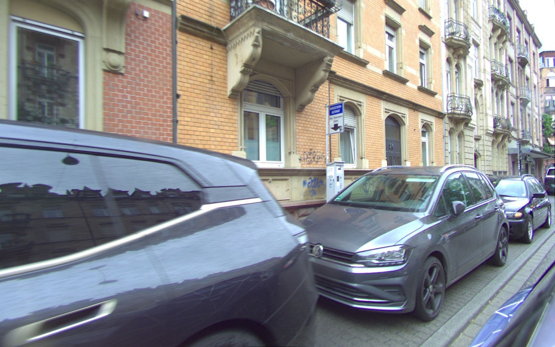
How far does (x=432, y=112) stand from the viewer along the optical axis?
12745 mm

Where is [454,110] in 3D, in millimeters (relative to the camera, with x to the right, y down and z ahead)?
(9290, -2963, 14722)

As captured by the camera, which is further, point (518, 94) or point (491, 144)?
point (518, 94)

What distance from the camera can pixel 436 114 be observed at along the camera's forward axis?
13028 mm

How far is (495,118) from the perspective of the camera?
61.6 feet

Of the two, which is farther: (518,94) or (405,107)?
(518,94)

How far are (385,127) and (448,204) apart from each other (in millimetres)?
9051

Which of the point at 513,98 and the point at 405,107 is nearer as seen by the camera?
the point at 405,107

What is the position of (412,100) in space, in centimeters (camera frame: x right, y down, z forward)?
(533, -259, 1104)

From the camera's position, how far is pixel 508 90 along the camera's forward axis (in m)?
22.1

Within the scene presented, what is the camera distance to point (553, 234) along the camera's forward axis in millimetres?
6805

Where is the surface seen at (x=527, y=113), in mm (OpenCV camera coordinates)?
(23400, -5026, 26486)

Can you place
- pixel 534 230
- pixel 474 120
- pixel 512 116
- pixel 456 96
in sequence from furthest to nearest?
1. pixel 512 116
2. pixel 474 120
3. pixel 456 96
4. pixel 534 230

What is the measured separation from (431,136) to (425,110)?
140 centimetres

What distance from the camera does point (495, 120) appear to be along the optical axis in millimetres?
18808

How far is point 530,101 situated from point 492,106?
11.9m

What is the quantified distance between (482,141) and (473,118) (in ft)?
10.0

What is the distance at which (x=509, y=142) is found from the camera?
2159cm

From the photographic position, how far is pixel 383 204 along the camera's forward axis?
16.6 ft

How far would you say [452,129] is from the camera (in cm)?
1457

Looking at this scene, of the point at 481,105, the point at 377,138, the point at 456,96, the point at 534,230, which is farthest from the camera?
the point at 481,105

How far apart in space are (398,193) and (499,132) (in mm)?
20050

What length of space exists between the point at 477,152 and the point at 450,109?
4861 millimetres
